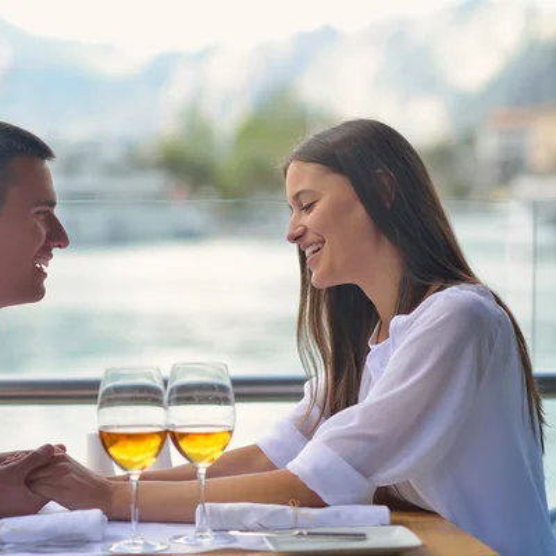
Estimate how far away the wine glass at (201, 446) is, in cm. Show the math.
Edge pixels: (200, 362), (200, 545)
Real size across the line of sight: about 21.9 cm
Apparent size = 545 - 362 = 183 px
Focal length: about 1950 px
Distance from the camera = focal length * real size / apparent size = 1950 * 21.9 / 183 = 233.4 cm
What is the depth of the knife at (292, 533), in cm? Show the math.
Edge pixels: (227, 534), (367, 534)
Real size across the line of sight: about 16.5 cm
Apparent size = 367 - 227 = 140 px
Distance from the camera = focal length * real size / apparent size = 1950 * 16.5 / 140 = 229.8 cm
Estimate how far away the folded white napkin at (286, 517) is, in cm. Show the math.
Edge pixels: (207, 516), (390, 516)
Real size across the line of sight: about 22.3 cm
Apparent size = 390 - 207 = 183 px
Distance from the camera = focal length * real size / apparent size = 1950 * 22.3 / 183 = 237.6 cm
